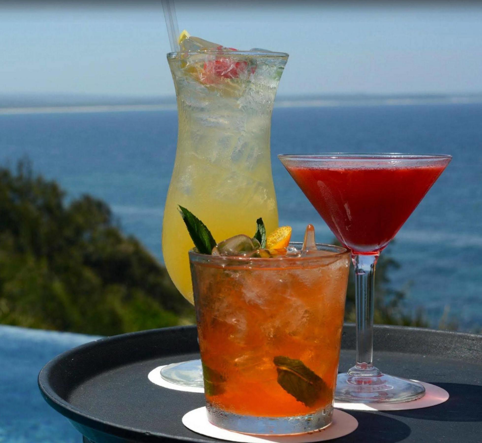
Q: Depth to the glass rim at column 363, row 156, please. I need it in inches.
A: 27.9
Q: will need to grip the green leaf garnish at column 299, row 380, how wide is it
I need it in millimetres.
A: 18
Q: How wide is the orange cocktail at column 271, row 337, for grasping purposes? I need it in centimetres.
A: 9.8
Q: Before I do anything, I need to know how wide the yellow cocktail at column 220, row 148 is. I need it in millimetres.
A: 67
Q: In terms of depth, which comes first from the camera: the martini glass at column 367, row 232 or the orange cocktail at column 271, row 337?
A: orange cocktail
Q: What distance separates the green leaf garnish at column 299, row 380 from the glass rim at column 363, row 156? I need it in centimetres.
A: 17.2
